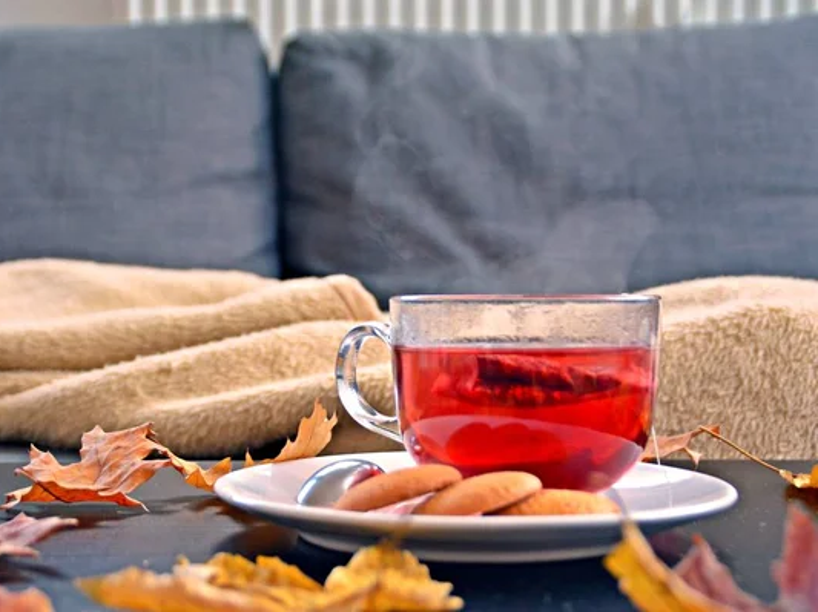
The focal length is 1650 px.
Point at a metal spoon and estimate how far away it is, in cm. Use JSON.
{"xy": [335, 482], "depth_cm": 60.3}
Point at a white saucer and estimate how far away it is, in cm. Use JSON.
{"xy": [479, 536], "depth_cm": 49.1}
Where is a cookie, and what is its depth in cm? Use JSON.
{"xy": [398, 486], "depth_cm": 52.7}
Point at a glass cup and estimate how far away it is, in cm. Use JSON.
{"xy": [517, 384], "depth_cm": 58.2}
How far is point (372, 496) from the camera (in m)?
0.530
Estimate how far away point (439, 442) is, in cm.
60.6
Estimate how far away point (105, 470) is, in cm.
65.4
